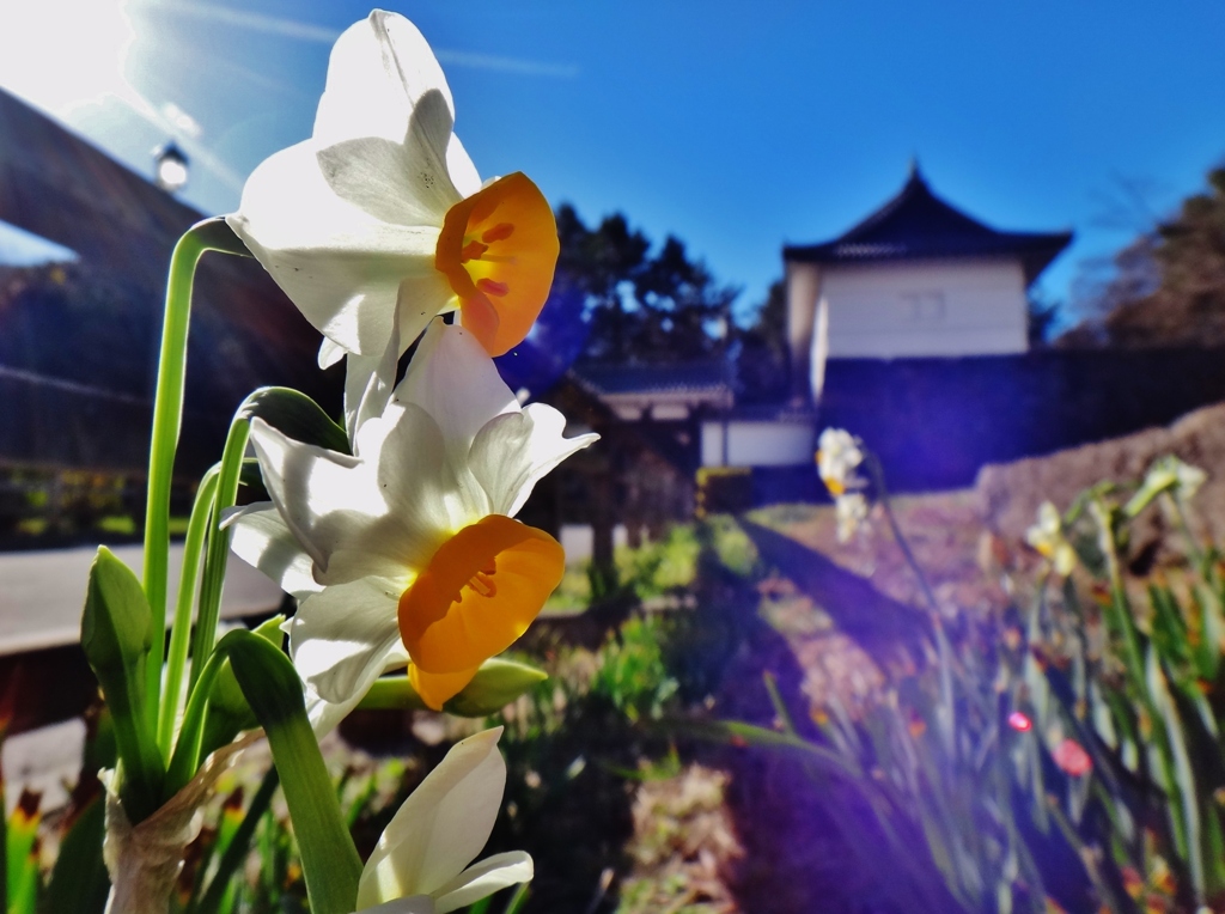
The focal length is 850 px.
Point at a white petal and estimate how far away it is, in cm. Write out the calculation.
Location: (329, 249)
Endpoints: (251, 175), (438, 310)
Apparent size = sqrt((438 - 251)^2 + (310 - 175)^2) = 231 px
Actual size: about 2.0 cm
Distance from the camera = focal length * actual size / apparent size = 850 * 2.0 / 231 = 7.4 cm
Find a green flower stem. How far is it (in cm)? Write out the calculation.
Location: (172, 424)
Endpoints: (151, 729), (199, 221)
Apparent size = sqrt((199 - 151)^2 + (729 - 221)^2) = 510 px
Actual size: about 4.7 cm
Distance from the camera = focal length * actual size / apparent size = 850 * 4.7 / 510 = 7.8 cm
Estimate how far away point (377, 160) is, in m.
0.075
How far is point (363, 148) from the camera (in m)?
0.074
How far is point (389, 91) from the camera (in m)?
0.076
